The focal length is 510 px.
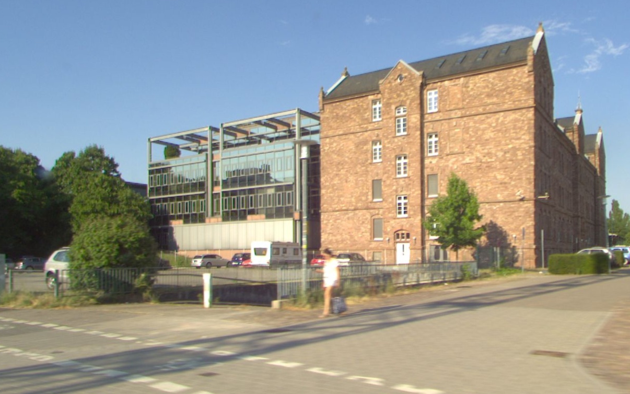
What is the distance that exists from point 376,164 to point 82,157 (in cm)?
3952

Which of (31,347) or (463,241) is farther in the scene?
(463,241)

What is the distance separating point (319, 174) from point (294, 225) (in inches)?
272

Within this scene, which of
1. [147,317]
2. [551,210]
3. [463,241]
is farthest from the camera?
[551,210]

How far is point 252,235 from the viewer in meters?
60.7

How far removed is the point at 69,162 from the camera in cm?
7052

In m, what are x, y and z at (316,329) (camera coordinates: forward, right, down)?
(10.31, 0.05, 2.61)

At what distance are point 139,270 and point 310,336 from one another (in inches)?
431

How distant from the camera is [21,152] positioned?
82.7 m

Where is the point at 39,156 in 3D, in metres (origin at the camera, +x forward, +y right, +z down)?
(84.67, -42.19, -5.72)

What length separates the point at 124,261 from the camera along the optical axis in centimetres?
1820

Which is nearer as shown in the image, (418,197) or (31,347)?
(31,347)

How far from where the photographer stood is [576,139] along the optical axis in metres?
63.0

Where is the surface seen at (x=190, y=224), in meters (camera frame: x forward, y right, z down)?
(67.15, -15.60, 3.50)

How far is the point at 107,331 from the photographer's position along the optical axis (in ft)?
36.3

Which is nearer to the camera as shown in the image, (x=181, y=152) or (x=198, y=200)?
(x=198, y=200)

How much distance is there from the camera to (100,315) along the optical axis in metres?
13.9

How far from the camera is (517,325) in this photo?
33.9 feet

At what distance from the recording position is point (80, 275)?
17914mm

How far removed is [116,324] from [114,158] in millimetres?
66093

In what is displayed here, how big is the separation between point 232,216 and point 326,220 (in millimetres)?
13685

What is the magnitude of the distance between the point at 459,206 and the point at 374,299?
2292 cm

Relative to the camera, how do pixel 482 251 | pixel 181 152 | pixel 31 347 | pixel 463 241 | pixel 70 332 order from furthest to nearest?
pixel 181 152 > pixel 482 251 > pixel 463 241 > pixel 70 332 > pixel 31 347
